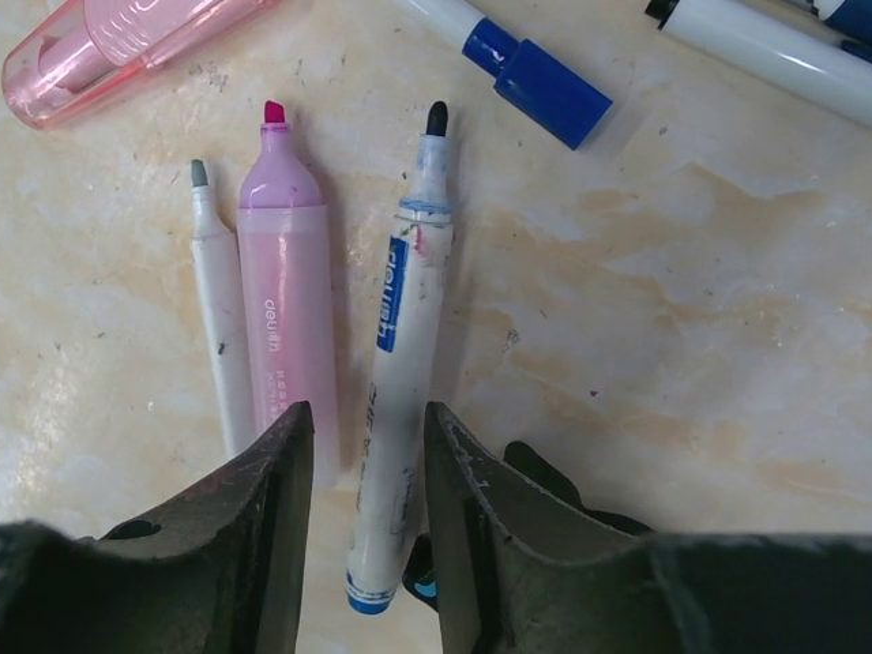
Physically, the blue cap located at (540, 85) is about 33 mm in length.
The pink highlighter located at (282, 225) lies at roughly 144 mm from the camera.
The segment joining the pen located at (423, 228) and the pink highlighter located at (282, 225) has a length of 35 mm.
